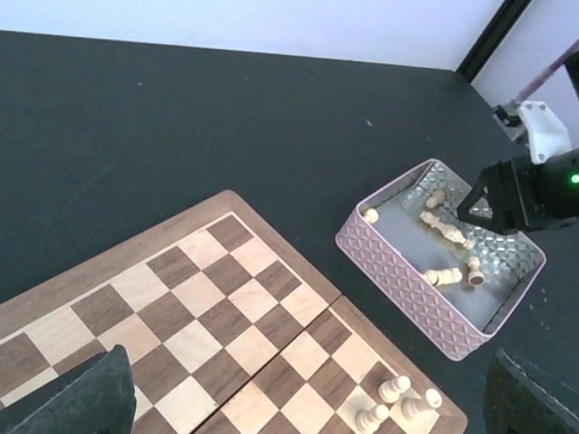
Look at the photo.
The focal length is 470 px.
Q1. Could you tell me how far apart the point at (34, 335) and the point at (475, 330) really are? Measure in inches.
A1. 13.3 in

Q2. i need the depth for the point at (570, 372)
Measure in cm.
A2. 46.9 cm

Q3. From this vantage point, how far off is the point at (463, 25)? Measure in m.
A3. 0.819 m

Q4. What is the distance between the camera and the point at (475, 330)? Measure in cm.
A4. 39.7 cm

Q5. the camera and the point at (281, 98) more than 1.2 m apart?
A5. No

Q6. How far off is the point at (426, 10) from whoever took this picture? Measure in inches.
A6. 29.9 in

